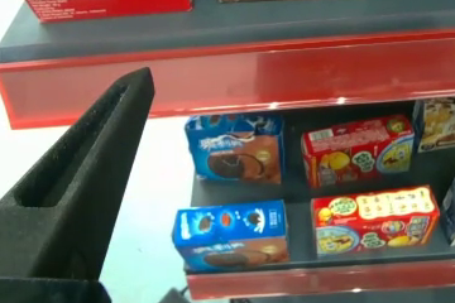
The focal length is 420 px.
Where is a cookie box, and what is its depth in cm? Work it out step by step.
Position in the image: (354, 150)
Endpoints: (303, 160), (412, 142)
Size in pixels = sqrt((412 - 303)**2 + (160 - 142)**2) = 110 px
True size ~ 14.3 cm
Depth = focal length * true size / size in pixels = 420 * 14.3 / 110 = 54.6 cm
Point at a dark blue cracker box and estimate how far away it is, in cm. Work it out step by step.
Position in the image: (228, 237)
Endpoints: (174, 242), (286, 232)
Size in pixels = sqrt((286 - 174)**2 + (242 - 232)**2) = 112 px
True size ~ 12.7 cm
Depth = focal length * true size / size in pixels = 420 * 12.7 / 112 = 47.6 cm
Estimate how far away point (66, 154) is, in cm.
9.2
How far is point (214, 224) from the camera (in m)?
0.472
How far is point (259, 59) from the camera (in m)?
0.223
